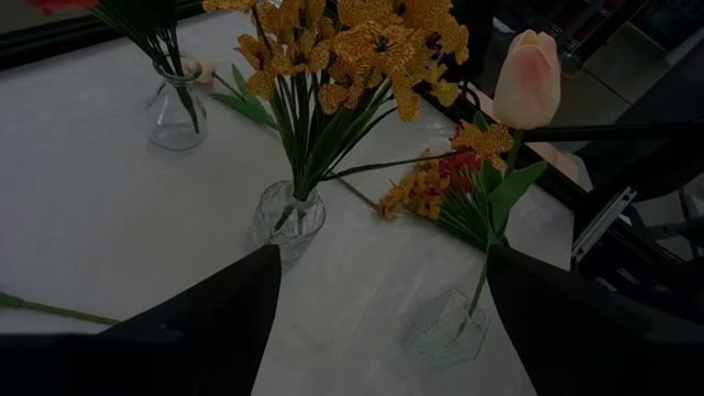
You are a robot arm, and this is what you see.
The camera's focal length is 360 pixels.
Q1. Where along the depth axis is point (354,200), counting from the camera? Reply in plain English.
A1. Somewhere near 47.6 cm.

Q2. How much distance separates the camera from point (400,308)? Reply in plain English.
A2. Estimated at 41.2 cm.

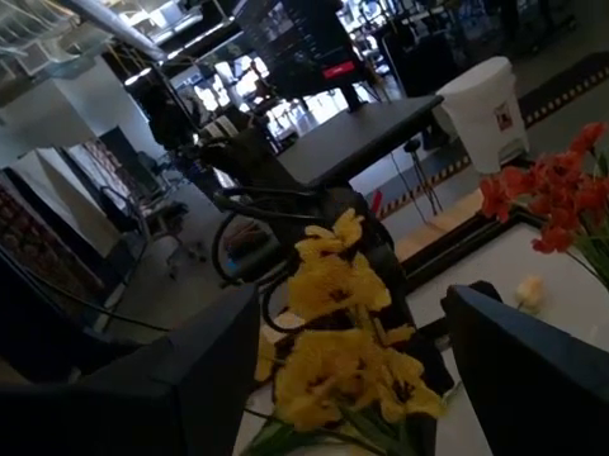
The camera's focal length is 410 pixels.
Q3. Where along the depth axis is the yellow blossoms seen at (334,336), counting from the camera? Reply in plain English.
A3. Somewhere near 16.5 cm.

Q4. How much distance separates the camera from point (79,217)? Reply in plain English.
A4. Estimated at 405.4 cm.

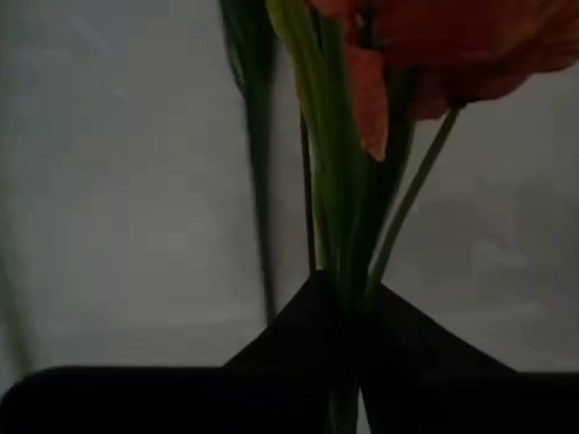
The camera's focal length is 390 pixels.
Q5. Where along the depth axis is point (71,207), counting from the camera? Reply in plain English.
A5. Somewhere near 19.1 cm.

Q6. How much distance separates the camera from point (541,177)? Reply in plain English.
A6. Estimated at 15.6 cm.

